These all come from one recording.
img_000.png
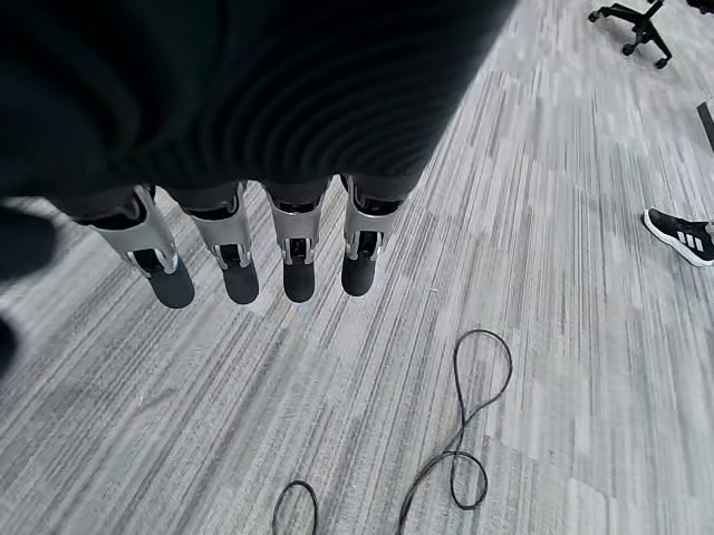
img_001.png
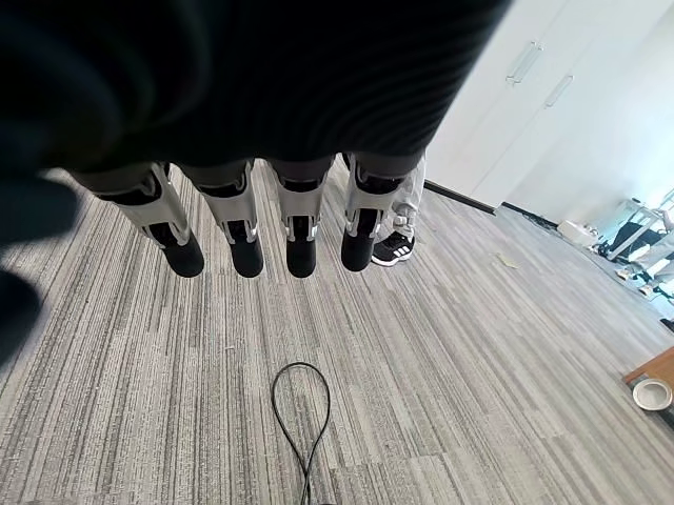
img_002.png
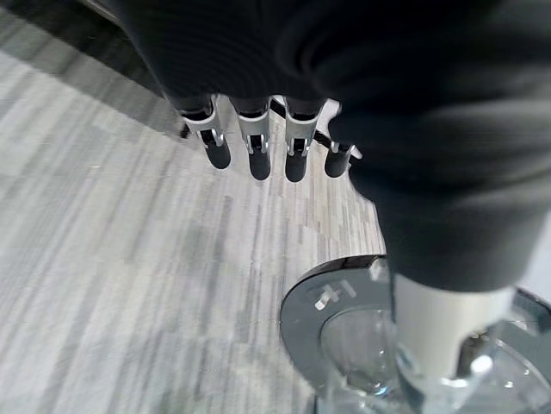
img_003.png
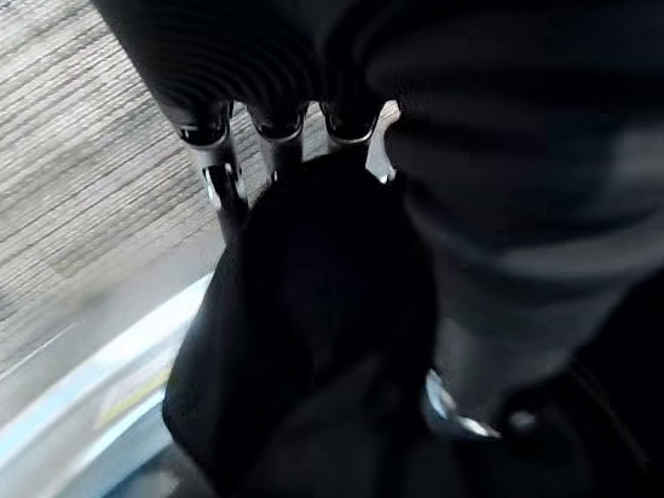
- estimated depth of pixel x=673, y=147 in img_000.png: 1329 mm
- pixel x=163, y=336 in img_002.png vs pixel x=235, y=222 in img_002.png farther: Pixel x=235, y=222 in img_002.png
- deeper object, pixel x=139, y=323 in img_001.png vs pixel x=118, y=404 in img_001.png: Pixel x=139, y=323 in img_001.png
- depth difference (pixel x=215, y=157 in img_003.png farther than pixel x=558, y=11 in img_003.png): 82 mm
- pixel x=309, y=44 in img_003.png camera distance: 76 mm
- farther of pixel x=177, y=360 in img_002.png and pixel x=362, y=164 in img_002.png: Pixel x=177, y=360 in img_002.png
